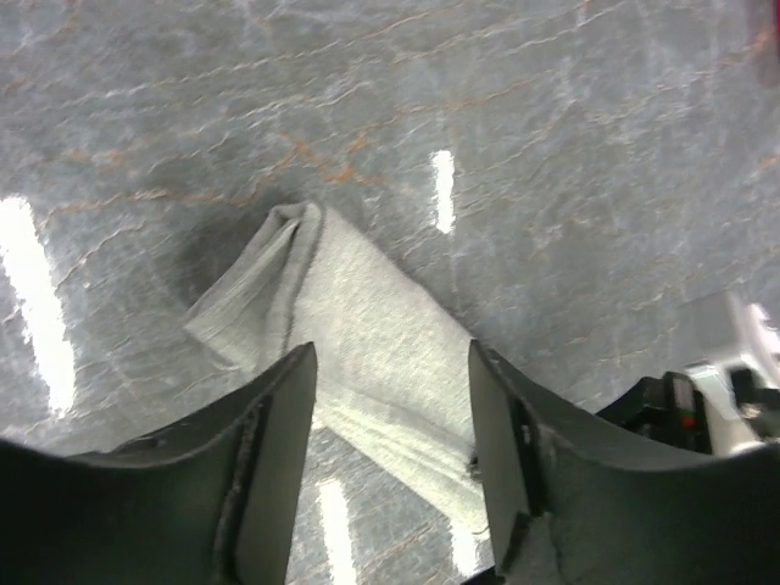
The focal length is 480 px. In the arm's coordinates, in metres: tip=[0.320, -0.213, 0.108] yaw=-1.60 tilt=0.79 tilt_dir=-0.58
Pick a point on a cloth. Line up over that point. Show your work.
Cloth: at (310, 280)
Where the gripper would land: (316, 304)
Gap right in the picture ~ -0.002 m
Gap up in the picture ~ 0.011 m
Picture right, in the arm's axes = (cos(yaw), sin(yaw)) = (cos(-1.60), sin(-1.60)) = (-0.029, -1.000)
Picture up, in the arm's axes = (-sin(yaw), cos(yaw)) = (1.000, -0.029)
Move = gap right * picture right + gap up * picture up = -0.002 * (-0.029, -1.000) + 0.011 * (1.000, -0.029) = (0.011, 0.002) m
New position = tip + move = (0.320, -0.213) + (0.011, 0.002) = (0.331, -0.211) m
Length of the move = sqrt(0.011**2 + 0.002**2) = 0.011 m
Lined up before moving (within 0.02 m)? 0.011 < 0.02, so yes
